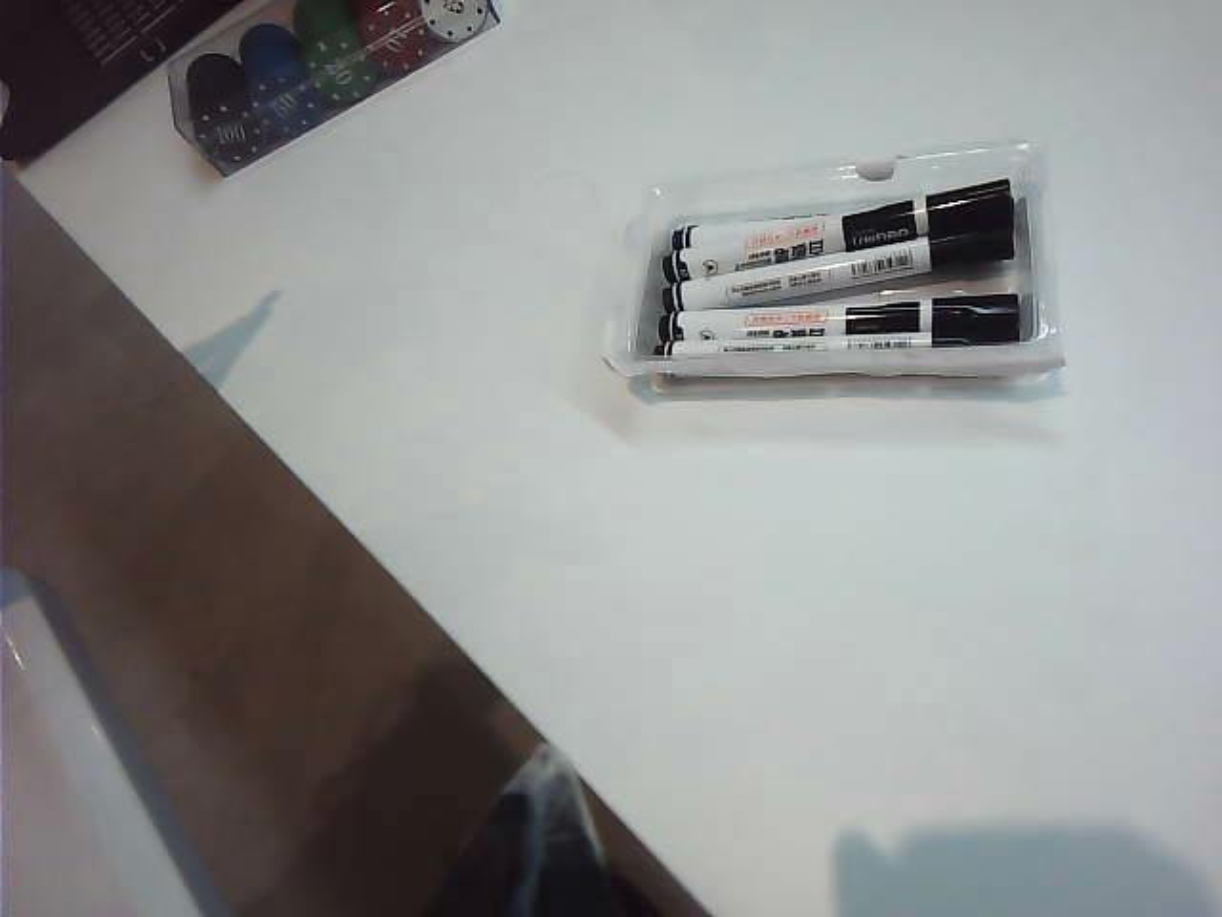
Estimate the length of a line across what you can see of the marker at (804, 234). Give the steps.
Real span ≈ 14.4 cm
Edge pixels: (662, 256), (1013, 202)
Apparent span = sqrt((1013 - 662)^2 + (256 - 202)^2) = 355 px
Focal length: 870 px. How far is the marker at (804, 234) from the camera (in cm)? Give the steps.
Distance from the camera = focal length * real span / apparent span = 870 * 14.4 / 355 = 35.3 cm
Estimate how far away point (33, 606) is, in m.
0.43
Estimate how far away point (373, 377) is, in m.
0.43
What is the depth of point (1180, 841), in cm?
25.4
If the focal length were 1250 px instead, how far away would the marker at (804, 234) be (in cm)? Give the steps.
Distance from the camera = focal length * real span / apparent span = 1250 * 14.4 / 355 = 50.7 cm
